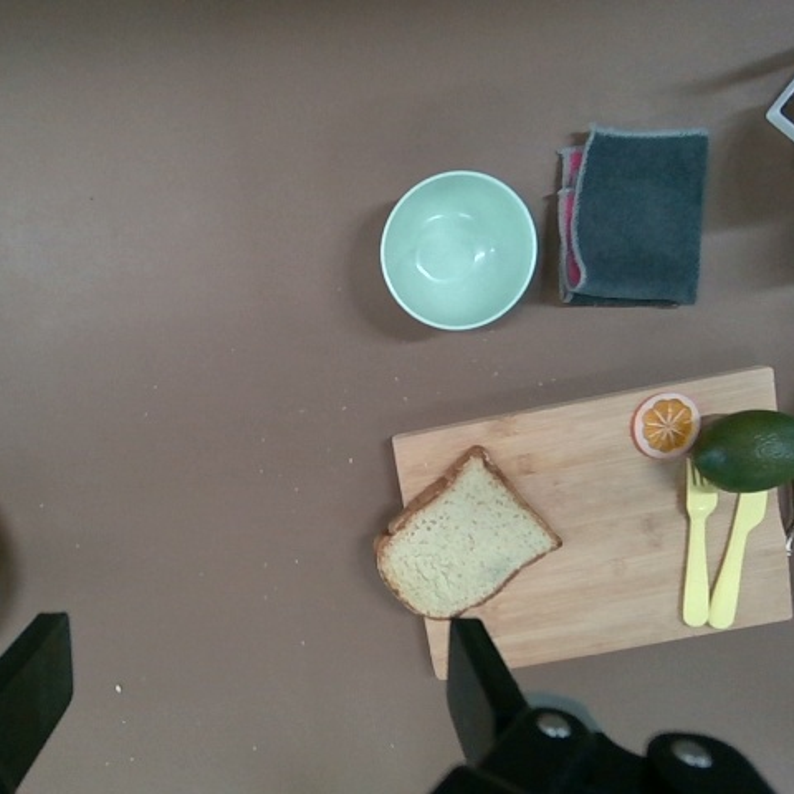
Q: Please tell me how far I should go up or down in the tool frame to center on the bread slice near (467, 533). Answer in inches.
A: down 4.0 inches
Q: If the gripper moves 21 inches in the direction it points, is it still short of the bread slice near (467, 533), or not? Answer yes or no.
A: no
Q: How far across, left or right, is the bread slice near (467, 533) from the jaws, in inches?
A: right 6.0 inches
